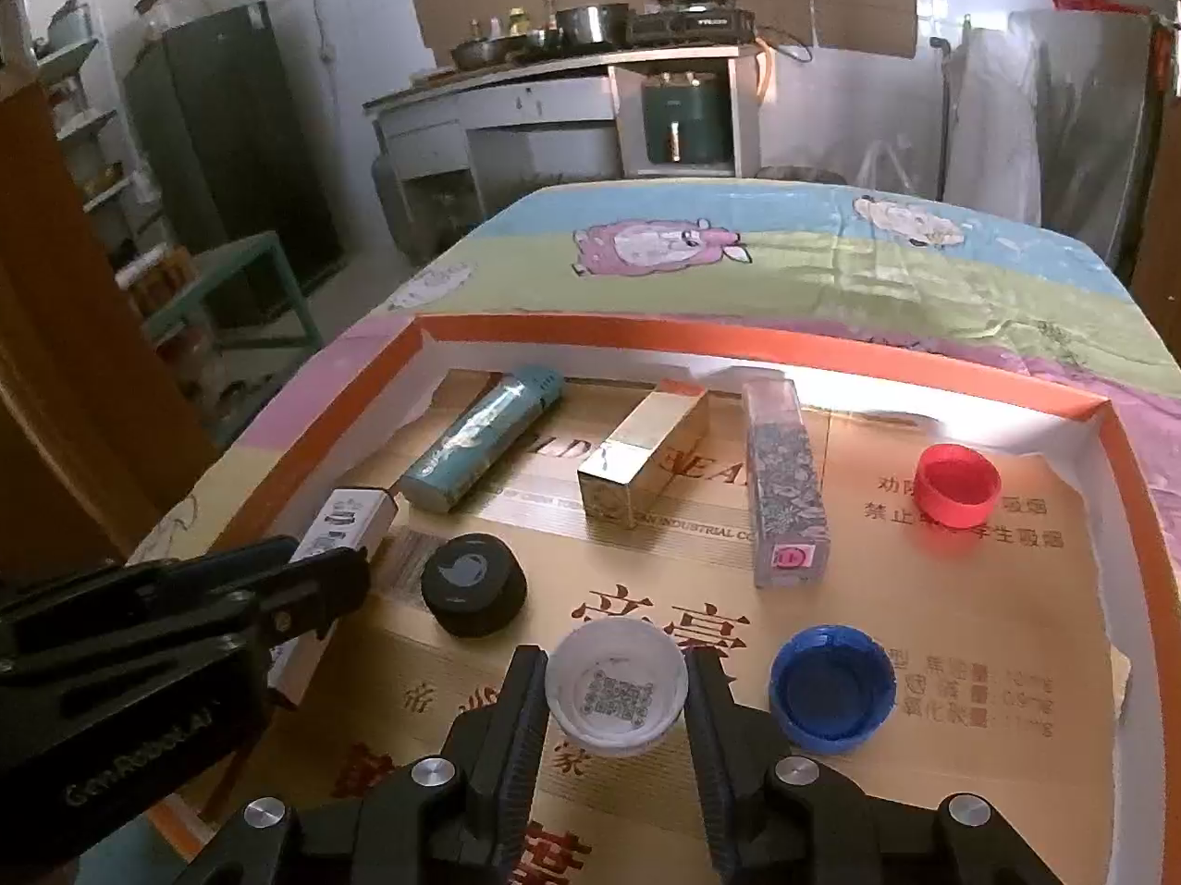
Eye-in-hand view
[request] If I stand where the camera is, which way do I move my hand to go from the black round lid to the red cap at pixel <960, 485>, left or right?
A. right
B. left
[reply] A
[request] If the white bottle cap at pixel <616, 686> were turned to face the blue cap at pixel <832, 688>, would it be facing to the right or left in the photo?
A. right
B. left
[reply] A
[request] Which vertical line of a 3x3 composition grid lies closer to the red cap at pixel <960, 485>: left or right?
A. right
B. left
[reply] A
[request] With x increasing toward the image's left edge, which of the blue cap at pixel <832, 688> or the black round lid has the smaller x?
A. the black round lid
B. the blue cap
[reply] B
